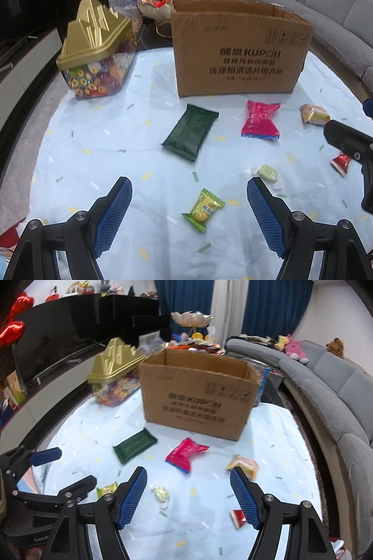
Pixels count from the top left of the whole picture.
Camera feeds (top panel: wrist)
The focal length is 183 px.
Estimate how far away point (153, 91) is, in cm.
33.2
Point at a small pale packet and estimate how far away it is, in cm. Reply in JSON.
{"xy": [315, 114], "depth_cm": 25.3}
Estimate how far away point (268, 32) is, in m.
0.223
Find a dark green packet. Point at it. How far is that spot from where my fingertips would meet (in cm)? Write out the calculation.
Where the fingertips would meet: at (188, 178), depth ≈ 13.1 cm
Dark green packet: at (190, 131), depth ≈ 25.6 cm
Ahead = object depth - fingertip depth = 25.6 - 13.1 = 12.5 cm
Right of the fingertips ≈ 0.2 cm
Down from the fingertips ≈ -3.4 cm
Total distance = sqrt(ahead^2 + right^2 + down^2) = sqrt(12.5^2 + 0.2^2 + (-3.4)^2) = 13.0 cm
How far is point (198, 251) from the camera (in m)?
0.163
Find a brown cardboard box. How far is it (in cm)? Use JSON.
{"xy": [241, 51], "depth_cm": 25.0}
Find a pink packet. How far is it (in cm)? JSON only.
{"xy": [261, 120], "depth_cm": 24.8}
